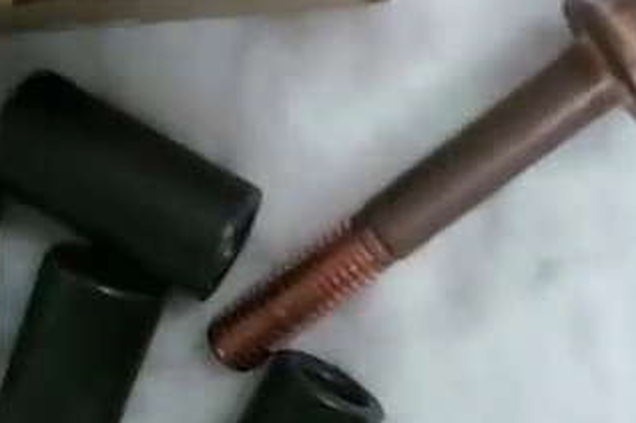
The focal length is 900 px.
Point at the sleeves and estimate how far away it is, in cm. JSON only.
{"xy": [123, 179], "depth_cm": 12.1}
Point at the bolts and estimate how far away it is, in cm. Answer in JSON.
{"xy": [496, 167], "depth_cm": 12.3}
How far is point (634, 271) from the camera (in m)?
0.132
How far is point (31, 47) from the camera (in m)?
0.132
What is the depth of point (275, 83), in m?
0.131
